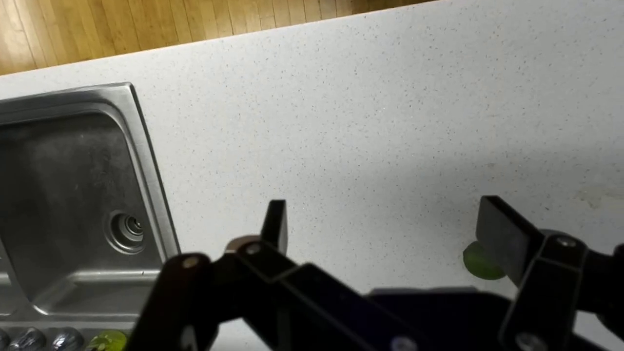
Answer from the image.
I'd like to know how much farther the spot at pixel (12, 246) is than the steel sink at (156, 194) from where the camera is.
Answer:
Approximately 134 mm
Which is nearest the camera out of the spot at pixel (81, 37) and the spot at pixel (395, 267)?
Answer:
The spot at pixel (395, 267)
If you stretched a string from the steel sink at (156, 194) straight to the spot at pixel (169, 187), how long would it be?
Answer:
Approximately 30 mm
